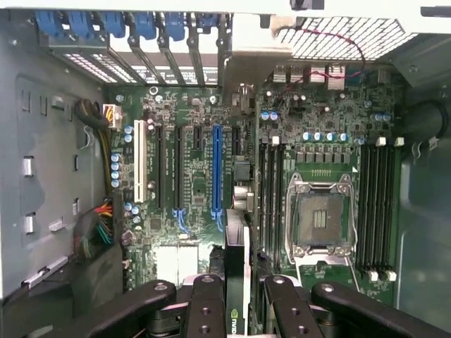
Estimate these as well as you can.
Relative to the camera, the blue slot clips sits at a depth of 17.7 cm.
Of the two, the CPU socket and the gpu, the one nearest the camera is the gpu.
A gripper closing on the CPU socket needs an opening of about 7.9 cm.
